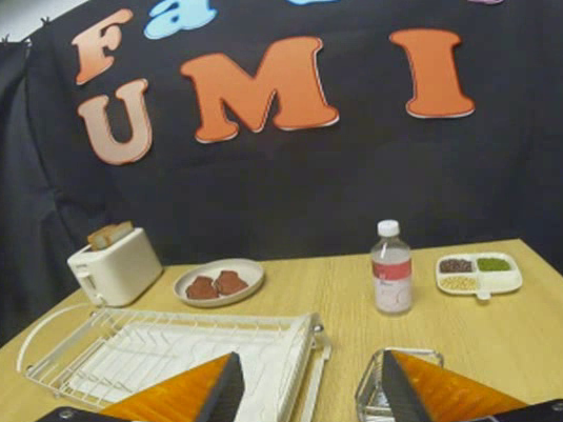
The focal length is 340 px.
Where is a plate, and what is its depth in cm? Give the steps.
Position in the image: (241, 265)
Endpoints: (175, 294), (263, 272)
Size in the image = √((263 - 175)² + (294 - 272)²) = 91 px
Real size ≈ 19.4 cm
Distance = focal length · real size / size in the image = 340 · 19.4 / 91 = 72.5 cm
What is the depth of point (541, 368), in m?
0.330
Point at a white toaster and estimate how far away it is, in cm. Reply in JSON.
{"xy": [119, 270], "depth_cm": 65.2}
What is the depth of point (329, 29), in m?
0.576
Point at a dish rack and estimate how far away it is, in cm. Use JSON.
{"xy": [128, 346], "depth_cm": 51.6}
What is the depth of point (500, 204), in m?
0.667
